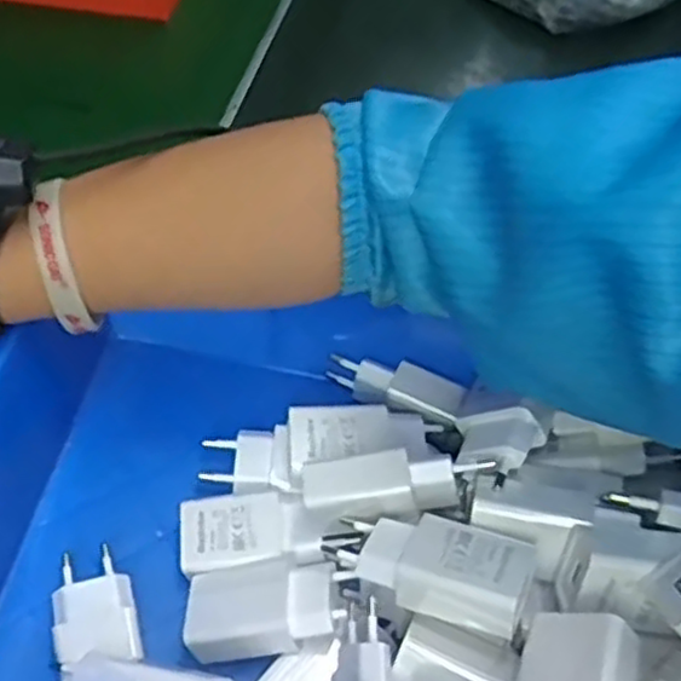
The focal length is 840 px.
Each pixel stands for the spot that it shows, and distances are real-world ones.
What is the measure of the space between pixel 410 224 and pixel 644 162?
0.285 feet

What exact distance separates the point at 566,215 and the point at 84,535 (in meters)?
0.271

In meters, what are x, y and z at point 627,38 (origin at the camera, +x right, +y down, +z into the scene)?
(0.213, -0.225, 0.651)

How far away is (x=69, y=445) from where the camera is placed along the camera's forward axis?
0.419 m

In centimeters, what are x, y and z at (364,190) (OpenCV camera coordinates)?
(0.9, -5.8, 32.7)

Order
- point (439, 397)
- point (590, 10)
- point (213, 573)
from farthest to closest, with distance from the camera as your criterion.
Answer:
point (590, 10) > point (439, 397) > point (213, 573)

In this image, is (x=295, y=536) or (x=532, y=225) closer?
(x=532, y=225)

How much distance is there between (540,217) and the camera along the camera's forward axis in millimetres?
279

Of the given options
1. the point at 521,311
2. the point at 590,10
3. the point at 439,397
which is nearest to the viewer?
the point at 521,311

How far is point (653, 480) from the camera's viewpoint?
1.217ft

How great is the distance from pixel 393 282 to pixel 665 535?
0.145m

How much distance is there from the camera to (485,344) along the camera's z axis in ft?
1.064

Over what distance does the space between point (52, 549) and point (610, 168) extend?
298mm

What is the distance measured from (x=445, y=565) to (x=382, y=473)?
0.165 ft

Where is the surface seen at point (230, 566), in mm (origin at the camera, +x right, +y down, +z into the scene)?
(-49, 101, 369)

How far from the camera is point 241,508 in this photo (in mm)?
383

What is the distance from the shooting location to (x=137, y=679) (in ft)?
1.008

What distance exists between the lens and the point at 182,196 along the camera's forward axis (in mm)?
334

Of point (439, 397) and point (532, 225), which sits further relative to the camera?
point (439, 397)

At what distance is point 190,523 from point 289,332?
11.5 centimetres

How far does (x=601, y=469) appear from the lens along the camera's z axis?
1.222 feet

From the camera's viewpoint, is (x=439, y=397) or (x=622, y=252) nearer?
(x=622, y=252)

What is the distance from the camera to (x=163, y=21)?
0.654m
